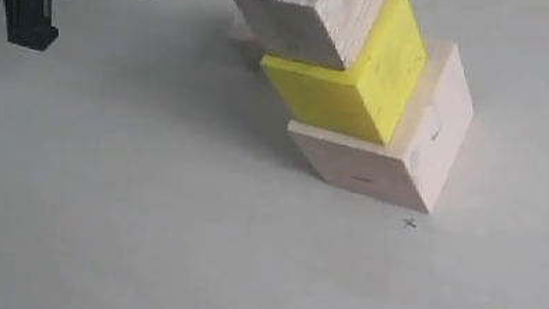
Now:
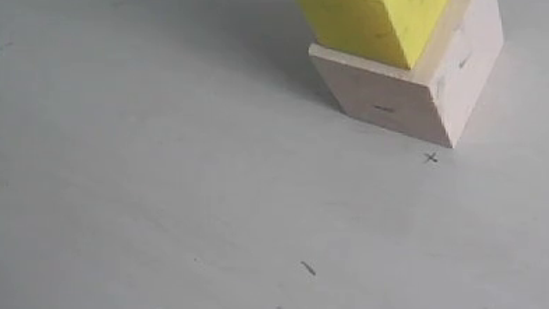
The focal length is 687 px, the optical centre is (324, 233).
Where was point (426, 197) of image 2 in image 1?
[405, 262]
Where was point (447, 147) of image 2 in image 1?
[424, 213]
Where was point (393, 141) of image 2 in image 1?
[371, 208]
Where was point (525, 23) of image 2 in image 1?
[493, 95]
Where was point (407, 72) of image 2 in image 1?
[381, 147]
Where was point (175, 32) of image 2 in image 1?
[160, 105]
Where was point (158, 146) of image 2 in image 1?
[144, 215]
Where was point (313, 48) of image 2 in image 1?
[292, 124]
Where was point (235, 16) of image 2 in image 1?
[218, 89]
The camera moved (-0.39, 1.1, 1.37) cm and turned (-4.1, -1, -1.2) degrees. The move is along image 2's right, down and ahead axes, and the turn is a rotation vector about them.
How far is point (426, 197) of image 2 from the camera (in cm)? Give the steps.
Same point in image 1: (405, 262)
Lens distortion: small
Corrected for the turn = (405, 262) rotated by (4.1, 1, 1.2) degrees = (417, 215)
Disparity in y = 215 − 197 = 18 px
Pixels from centre = 215 − 233 = -18 px
Depth = (focal length × move down − pixels from centre × move ahead) ÷ disparity = (687 × 1.1 − (-18) × 1.37) ÷ 18 = (755.7 − (-24.66)) ÷ 18 = 780.36 ÷ 18 = 43.4 cm
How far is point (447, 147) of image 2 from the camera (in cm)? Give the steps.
Same point in image 1: (424, 213)
Lens distortion: small
Corrected for the turn = (424, 213) rotated by (4.1, 1, 1.2) degrees = (438, 166)
Disparity in y = 166 − 147 = 19 px
Pixels from centre = 166 − 233 = -67 px
Depth = (focal length × move down − pixels from centre × move ahead) ÷ disparity = (687 × 1.1 − (-67) × 1.37) ÷ 19 = (755.7 − (-91.79)) ÷ 19 = 847.49 ÷ 19 = 44.6 cm
